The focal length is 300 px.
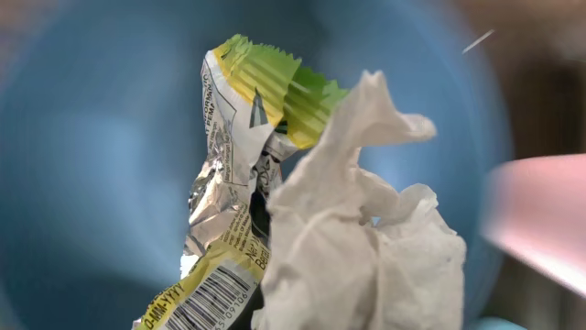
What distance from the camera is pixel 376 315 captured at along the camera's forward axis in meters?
0.07

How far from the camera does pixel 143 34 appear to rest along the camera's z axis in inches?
4.95

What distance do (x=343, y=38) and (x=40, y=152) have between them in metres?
0.14

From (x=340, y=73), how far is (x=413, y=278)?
0.12 meters

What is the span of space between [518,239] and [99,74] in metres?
0.22

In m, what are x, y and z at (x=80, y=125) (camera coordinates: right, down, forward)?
(-0.091, -0.017, 0.124)

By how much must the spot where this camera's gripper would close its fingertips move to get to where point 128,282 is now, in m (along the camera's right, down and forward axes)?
(-0.078, 0.022, 0.045)

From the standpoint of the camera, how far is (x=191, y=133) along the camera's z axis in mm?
158

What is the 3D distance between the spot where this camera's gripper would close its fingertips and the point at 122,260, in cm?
9.5

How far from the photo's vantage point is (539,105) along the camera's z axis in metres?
0.20

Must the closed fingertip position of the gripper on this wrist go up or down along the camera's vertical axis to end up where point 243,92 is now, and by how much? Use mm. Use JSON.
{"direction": "up", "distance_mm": 60}

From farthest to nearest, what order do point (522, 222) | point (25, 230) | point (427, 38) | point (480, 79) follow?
point (480, 79)
point (522, 222)
point (427, 38)
point (25, 230)

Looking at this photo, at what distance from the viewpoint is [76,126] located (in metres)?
0.12

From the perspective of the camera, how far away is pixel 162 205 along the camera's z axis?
0.16 meters

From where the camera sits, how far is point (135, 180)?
150 mm

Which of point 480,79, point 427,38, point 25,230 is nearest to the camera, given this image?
point 25,230

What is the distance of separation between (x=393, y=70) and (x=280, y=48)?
6.0cm

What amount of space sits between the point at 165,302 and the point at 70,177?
0.292 feet

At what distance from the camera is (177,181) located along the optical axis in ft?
0.52

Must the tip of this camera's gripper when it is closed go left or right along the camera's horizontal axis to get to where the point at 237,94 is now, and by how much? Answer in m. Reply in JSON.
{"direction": "left", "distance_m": 0.020}

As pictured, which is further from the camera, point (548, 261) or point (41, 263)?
point (548, 261)

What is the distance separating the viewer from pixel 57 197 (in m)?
0.12

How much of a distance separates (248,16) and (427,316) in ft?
0.46

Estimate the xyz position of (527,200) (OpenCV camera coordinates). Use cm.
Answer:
(12.6, 1.9, 15.9)

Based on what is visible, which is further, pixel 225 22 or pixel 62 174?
pixel 225 22

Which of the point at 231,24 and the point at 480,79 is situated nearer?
the point at 231,24

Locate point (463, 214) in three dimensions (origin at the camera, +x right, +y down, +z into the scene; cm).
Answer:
(8.5, 2.5, 15.0)
